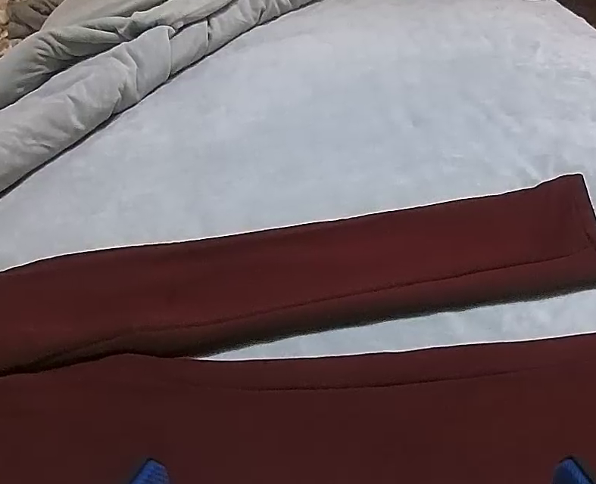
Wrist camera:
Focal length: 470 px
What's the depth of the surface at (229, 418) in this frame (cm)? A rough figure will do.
around 31 centimetres

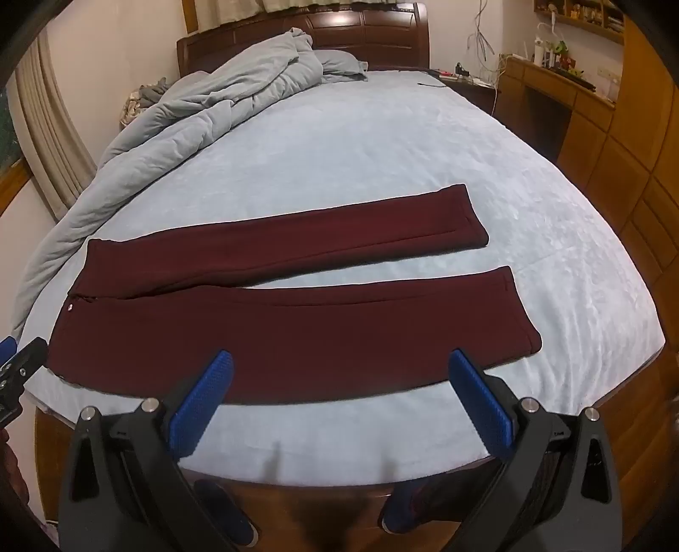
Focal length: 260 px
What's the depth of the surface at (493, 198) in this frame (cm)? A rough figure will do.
around 42 centimetres

